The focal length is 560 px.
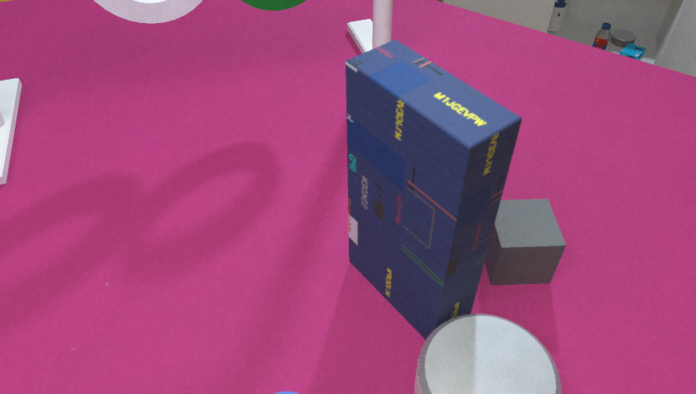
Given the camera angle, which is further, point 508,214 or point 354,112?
point 508,214

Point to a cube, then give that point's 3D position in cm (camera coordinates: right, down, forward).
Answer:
(524, 244), at (12.2, 3.3, 39.1)

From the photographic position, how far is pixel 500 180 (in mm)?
297

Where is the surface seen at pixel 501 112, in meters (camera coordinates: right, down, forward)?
(0.075, -0.041, 0.274)

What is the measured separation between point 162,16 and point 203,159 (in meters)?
0.131

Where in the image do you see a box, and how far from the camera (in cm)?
(422, 181), 30.2 cm

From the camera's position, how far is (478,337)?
13.86 inches

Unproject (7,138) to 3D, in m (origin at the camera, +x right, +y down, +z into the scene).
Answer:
(-0.322, -0.056, 0.533)

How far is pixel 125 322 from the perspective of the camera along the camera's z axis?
40.3cm

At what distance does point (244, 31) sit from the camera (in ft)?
2.247

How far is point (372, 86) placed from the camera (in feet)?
0.981

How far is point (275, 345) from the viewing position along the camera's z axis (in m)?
0.389

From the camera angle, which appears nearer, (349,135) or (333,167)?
(349,135)

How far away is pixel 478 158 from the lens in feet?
0.876

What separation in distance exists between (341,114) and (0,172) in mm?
315

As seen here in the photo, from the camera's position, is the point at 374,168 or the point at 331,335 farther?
the point at 331,335

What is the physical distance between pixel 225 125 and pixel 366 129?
0.270 m

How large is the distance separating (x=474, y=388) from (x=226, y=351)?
168mm

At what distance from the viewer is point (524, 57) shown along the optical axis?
638 millimetres
